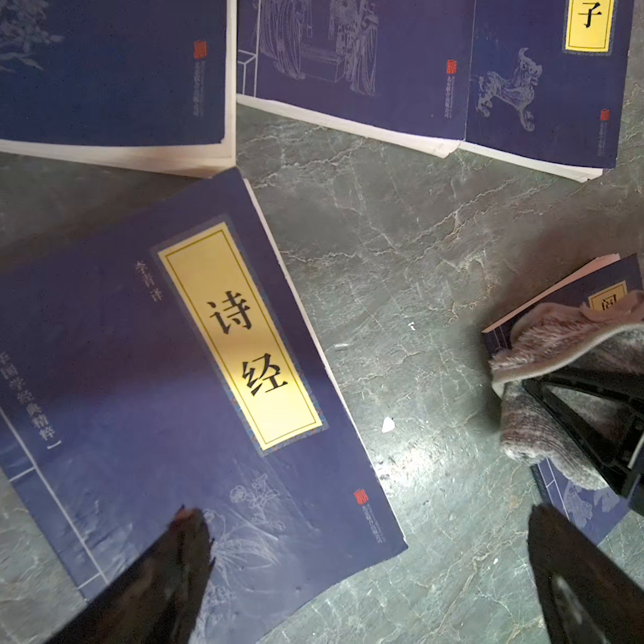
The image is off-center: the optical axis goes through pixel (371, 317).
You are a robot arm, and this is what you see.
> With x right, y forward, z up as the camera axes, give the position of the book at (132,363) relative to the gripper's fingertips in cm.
(-9.3, 4.6, 3.4)
